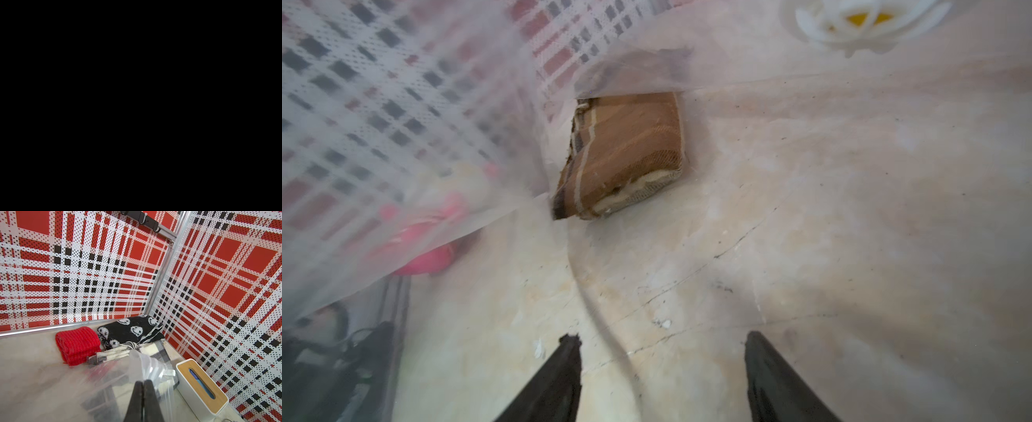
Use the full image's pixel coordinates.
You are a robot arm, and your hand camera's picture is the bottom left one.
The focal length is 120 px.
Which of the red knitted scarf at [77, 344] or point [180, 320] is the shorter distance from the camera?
red knitted scarf at [77, 344]
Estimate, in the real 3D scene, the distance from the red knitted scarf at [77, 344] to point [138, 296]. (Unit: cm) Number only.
44.3
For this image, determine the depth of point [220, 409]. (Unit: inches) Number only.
15.4
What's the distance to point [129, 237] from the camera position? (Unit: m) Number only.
0.518
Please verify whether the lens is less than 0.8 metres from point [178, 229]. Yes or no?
Yes.
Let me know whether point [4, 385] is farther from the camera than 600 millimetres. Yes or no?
No.
